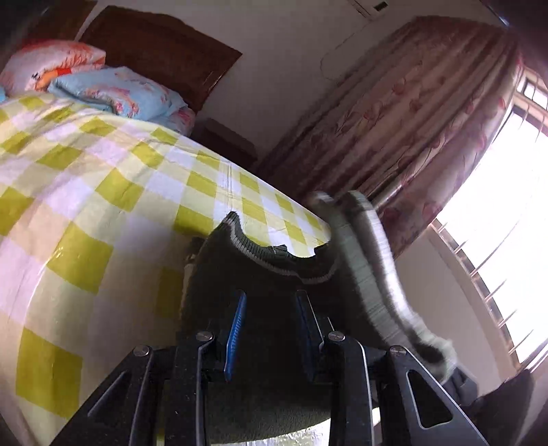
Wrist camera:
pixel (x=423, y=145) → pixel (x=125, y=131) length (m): 0.91
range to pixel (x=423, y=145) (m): 0.59
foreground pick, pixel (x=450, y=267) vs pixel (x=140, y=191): pixel (x=140, y=191)
